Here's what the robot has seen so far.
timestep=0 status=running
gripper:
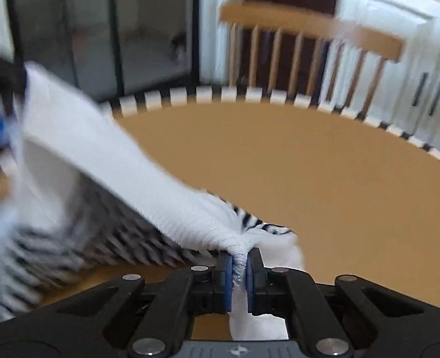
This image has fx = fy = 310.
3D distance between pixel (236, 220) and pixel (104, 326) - 10.6 cm
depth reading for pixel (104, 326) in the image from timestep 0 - 6.1 cm
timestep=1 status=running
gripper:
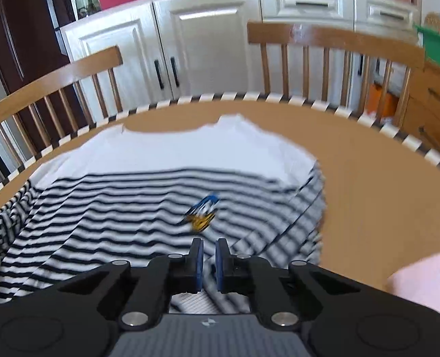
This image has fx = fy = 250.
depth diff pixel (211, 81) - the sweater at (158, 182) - 76.8 cm
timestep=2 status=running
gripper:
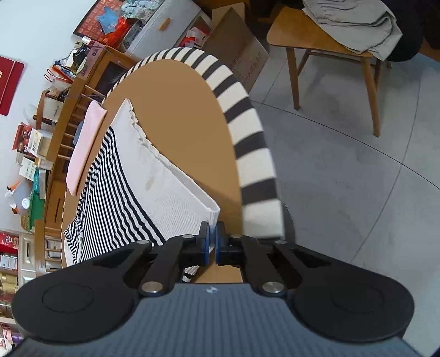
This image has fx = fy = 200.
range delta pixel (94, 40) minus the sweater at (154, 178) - 45.3 cm
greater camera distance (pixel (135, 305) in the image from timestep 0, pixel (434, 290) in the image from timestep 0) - pixel (434, 290) in the image from timestep 0
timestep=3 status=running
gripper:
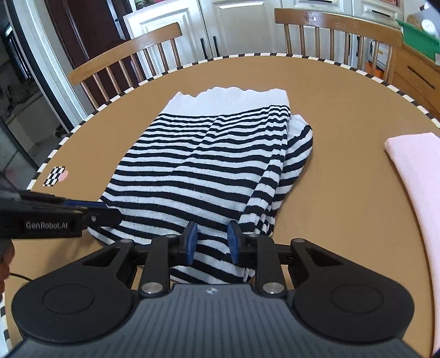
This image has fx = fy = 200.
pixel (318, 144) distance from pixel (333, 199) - 8.7 cm
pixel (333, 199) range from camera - 18.9 cm
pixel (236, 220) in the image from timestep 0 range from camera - 16.0 cm
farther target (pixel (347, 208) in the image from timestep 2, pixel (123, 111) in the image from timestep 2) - pixel (347, 208) in the image from timestep 2
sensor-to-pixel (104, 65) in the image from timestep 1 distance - 59.1 cm
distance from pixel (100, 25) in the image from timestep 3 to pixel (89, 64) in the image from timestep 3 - 128.5 cm
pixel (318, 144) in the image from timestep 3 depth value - 24.1 cm
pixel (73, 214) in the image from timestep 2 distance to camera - 55.0 cm
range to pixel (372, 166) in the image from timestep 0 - 43.1 cm
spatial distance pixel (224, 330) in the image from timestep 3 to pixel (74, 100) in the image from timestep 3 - 228.2 cm
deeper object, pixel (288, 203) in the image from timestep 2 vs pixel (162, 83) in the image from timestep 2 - pixel (288, 203) in the image from timestep 2
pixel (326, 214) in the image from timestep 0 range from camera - 35.7 cm
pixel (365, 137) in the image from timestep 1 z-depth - 32.5 cm
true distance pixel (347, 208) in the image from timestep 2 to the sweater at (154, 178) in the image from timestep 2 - 77.1 cm
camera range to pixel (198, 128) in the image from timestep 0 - 49.6 cm
